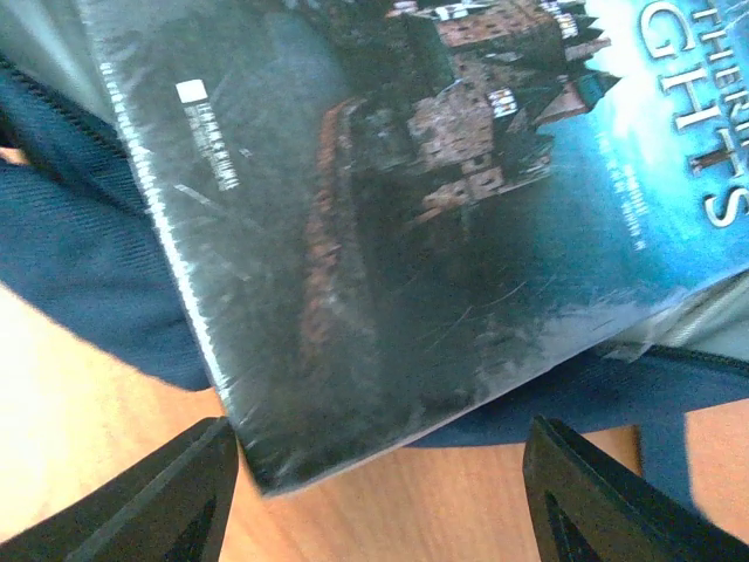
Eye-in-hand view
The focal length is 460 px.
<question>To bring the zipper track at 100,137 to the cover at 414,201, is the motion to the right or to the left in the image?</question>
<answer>Right.</answer>
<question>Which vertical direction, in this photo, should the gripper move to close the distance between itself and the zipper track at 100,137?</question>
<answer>Up.</answer>
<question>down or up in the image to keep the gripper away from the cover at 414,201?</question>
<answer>Down.</answer>
